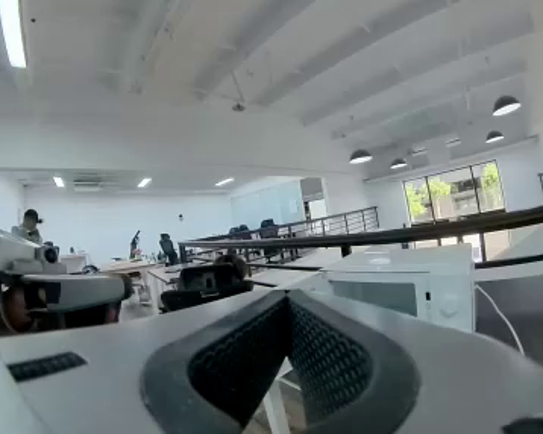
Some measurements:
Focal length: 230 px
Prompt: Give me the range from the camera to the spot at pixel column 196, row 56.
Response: Around 9.6 feet

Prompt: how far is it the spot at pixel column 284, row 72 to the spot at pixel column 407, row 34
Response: Around 7.6 feet

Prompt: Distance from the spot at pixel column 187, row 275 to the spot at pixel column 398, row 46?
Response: Around 15.0 feet

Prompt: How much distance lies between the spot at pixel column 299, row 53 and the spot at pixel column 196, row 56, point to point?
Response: Around 5.6 feet

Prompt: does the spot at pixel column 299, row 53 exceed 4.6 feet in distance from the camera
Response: Yes

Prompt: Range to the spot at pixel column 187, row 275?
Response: Around 4.1 feet

